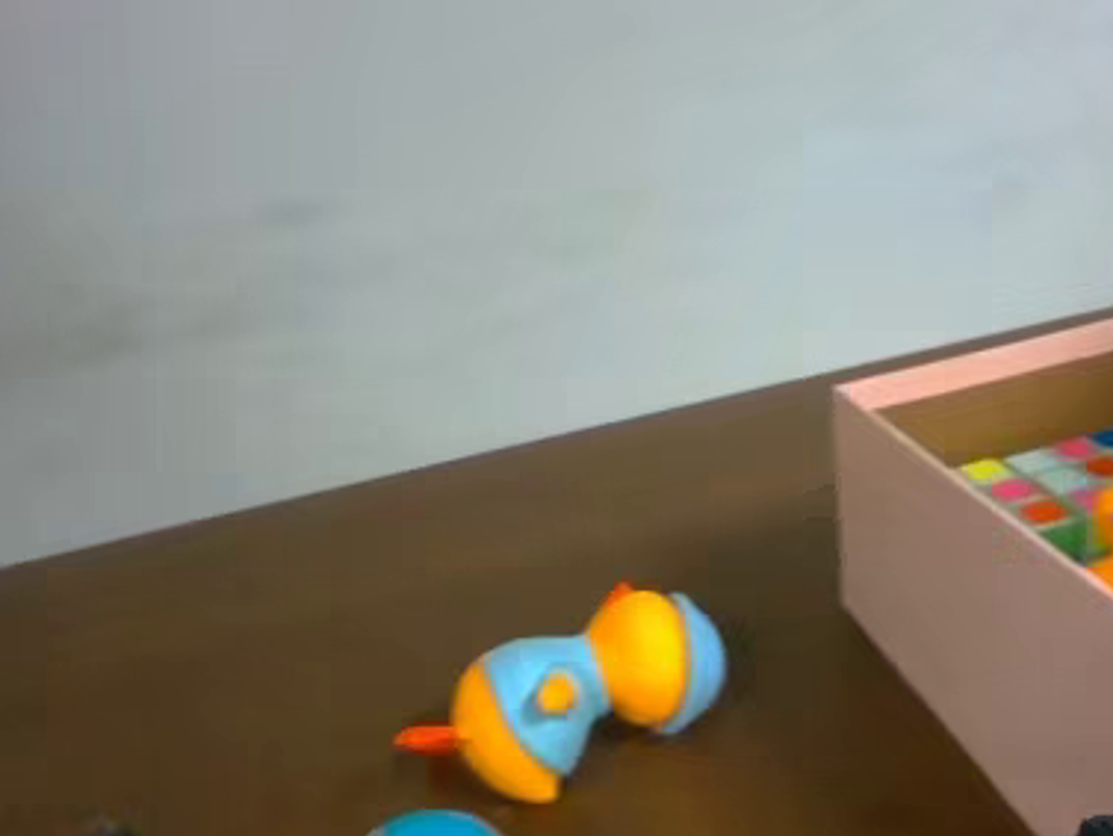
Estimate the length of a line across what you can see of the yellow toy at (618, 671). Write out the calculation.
True span: about 10.1 cm
Edge pixels: (463, 757), (709, 622)
Span in the image = sqrt((709 - 463)^2 + (757 - 622)^2) = 281 px
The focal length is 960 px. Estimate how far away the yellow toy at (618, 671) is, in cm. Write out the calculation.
Distance = focal length * true span / span in the image = 960 * 10.1 / 281 = 34.5 cm
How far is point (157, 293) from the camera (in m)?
0.545
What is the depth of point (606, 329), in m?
0.612
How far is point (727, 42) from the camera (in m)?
0.550
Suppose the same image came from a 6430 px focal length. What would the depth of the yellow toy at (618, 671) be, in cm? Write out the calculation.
Distance = focal length * true span / span in the image = 6430 * 10.1 / 281 = 231.1 cm
